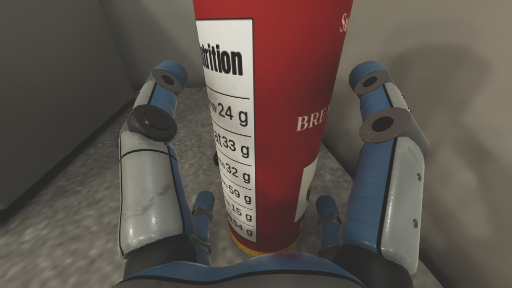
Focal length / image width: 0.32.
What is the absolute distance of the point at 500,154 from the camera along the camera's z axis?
11.0 cm

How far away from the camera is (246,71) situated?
73mm

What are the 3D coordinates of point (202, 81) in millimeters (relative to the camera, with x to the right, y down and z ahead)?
(-167, -195, 570)

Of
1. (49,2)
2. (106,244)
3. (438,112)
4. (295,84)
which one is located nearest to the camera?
(295,84)

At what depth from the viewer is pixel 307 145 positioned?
0.319 feet

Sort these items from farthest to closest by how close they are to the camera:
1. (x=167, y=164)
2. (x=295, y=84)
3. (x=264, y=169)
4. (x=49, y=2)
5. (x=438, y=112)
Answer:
(x=49, y=2)
(x=438, y=112)
(x=264, y=169)
(x=295, y=84)
(x=167, y=164)

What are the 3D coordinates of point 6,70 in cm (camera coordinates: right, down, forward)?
(-27.3, -8.0, 20.0)

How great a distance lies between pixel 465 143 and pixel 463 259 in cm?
8.6

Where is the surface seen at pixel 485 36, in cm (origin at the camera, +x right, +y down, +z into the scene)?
(14.0, -6.6, 11.2)

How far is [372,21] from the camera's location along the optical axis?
0.635ft

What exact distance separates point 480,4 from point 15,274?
390mm

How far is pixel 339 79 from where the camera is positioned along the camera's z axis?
26.0 centimetres

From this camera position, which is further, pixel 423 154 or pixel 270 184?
pixel 270 184

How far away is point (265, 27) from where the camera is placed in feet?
0.207

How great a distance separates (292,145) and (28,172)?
307mm

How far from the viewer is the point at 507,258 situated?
112mm

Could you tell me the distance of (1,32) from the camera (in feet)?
0.654

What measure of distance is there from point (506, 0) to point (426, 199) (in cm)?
13.9

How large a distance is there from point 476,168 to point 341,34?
13.6 cm

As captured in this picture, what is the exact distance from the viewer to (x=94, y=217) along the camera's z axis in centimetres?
19.5

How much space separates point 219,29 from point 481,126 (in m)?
0.169

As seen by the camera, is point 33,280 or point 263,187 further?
point 33,280

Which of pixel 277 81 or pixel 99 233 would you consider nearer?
pixel 277 81
